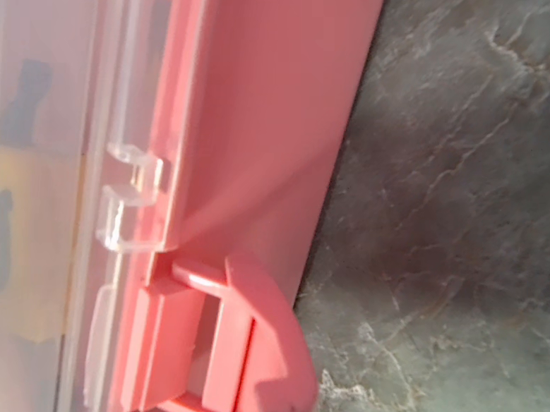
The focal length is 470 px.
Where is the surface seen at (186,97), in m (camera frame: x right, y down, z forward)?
(-0.016, -0.018, 0.086)

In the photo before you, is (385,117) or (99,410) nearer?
(99,410)

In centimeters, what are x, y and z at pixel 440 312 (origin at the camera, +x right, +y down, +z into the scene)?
(4.6, 2.8, 13.6)

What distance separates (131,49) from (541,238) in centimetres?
10.1

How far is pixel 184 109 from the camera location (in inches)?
3.40

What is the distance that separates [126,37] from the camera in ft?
0.264

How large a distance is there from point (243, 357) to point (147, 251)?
0.027 meters

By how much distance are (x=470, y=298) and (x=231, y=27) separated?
9.1cm

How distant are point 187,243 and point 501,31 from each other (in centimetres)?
9.1

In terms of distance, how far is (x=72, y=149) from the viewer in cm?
8.5

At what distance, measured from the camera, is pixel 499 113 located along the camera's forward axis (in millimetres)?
123

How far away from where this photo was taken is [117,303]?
93mm

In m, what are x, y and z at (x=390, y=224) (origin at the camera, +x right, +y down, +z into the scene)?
(0.035, 0.005, 0.145)

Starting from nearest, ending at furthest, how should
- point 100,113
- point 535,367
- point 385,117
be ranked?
point 100,113 → point 535,367 → point 385,117

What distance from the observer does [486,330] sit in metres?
0.128

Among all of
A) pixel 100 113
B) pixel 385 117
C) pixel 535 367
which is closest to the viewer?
pixel 100 113

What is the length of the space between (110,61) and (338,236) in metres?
0.098

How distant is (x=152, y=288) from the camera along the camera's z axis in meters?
0.094

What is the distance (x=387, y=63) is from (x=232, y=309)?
0.088 m

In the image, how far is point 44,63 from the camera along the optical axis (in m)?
0.078

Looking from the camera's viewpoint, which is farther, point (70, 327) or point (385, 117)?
point (385, 117)

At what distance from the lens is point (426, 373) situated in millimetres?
140

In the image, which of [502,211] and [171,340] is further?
[502,211]
